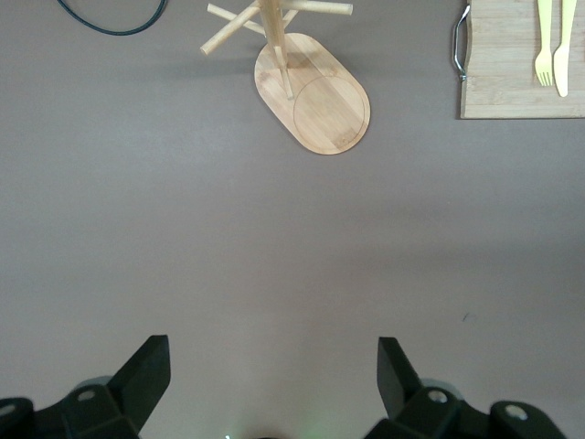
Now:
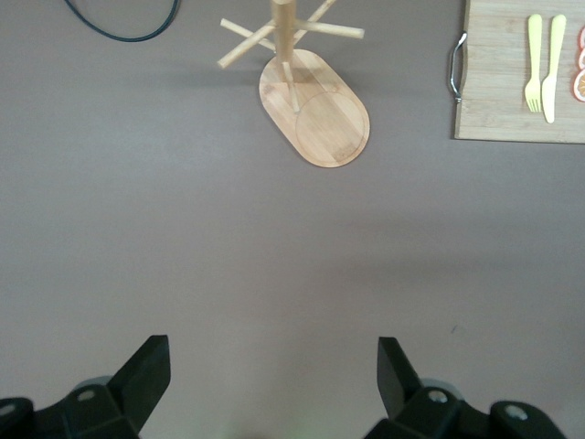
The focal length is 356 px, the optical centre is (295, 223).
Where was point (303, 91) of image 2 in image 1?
[299, 77]
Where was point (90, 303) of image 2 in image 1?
[96, 300]
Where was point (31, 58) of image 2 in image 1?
[25, 58]
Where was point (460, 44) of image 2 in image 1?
[463, 17]
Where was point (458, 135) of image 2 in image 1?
[464, 115]
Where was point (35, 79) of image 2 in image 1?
[30, 78]
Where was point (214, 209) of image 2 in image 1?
[214, 202]
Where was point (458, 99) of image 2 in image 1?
[463, 76]
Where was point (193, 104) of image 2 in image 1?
[188, 96]
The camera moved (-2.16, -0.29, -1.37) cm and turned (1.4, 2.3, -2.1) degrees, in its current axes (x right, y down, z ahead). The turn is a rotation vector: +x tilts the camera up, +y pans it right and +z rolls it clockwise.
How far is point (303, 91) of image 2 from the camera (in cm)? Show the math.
In image 1: (299, 77)
Lens distortion: small
With the camera's turn undone = (299, 77) rotated by (-1.4, -2.3, 2.1) degrees = (290, 87)
Shift in x = 290 - 303 = -13 px
Pixels from centre = 290 - 295 = -5 px
Depth = (focal length · move right - pixels from centre · move ahead) / shift = (356 · (-2.16) - (-5) · (-1.37)) / (-13) = (-768.96 - 6.85) / (-13) = -775.81 / (-13) = 59.7 cm
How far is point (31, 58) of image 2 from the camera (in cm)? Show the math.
In image 1: (25, 58)
Lens distortion: small
With the camera's turn undone = (25, 58) rotated by (-1.4, -2.3, 2.1) degrees = (11, 53)
Shift in x = 11 - 31 = -20 px
Pixels from centre = 11 - 295 = -284 px
Depth = (focal length · move right - pixels from centre · move ahead) / shift = (356 · (-2.16) - (-284) · (-1.37)) / (-20) = (-768.96 - 389.08) / (-20) = -1158.04 / (-20) = 57.9 cm
